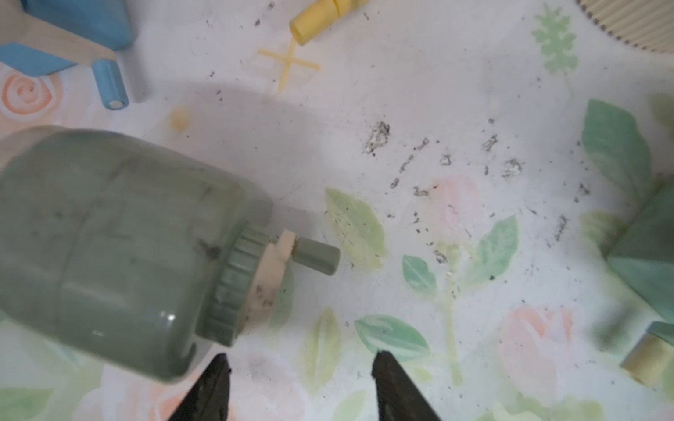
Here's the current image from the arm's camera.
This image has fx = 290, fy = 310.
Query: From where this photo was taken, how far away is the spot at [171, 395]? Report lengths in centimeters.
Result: 14.4 centimeters.
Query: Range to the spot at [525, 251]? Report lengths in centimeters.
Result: 16.6 centimeters.
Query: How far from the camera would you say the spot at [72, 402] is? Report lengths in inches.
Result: 5.5 inches.
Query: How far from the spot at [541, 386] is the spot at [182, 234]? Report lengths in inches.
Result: 7.3 inches.
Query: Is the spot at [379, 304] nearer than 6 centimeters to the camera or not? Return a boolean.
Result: False
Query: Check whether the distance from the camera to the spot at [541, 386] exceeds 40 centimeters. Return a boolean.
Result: False
